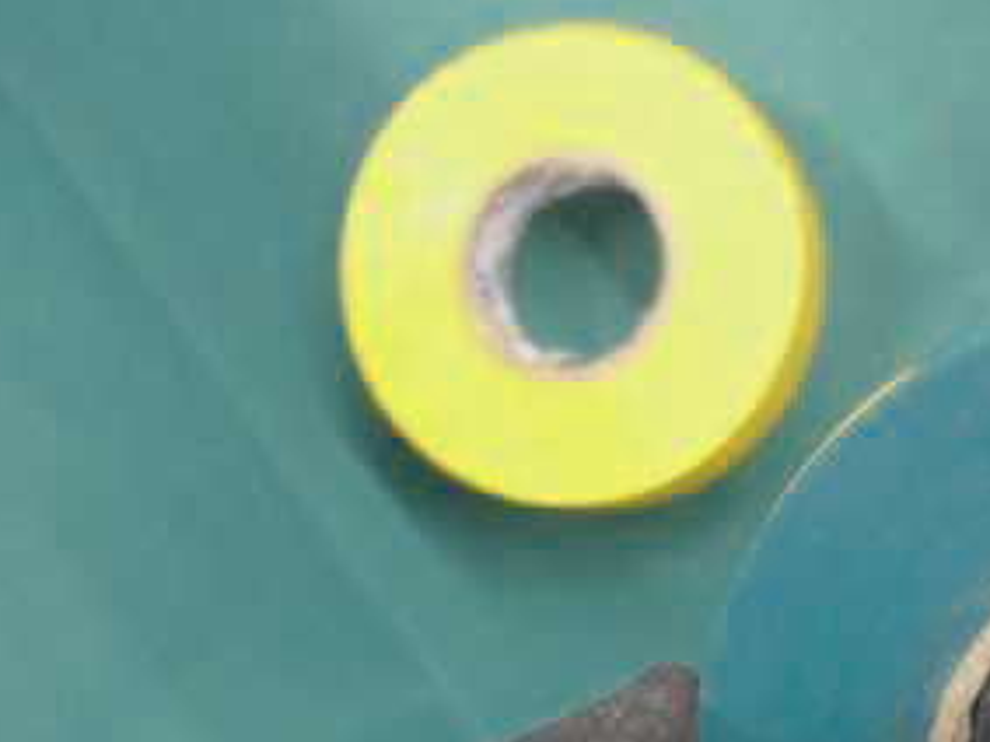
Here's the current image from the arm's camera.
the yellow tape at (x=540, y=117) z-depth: 35 centimeters
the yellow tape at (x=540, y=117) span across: 8 centimeters
